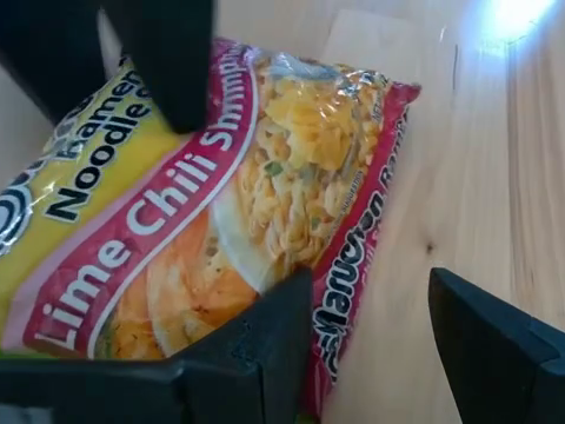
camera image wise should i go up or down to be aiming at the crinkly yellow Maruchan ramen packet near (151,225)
up
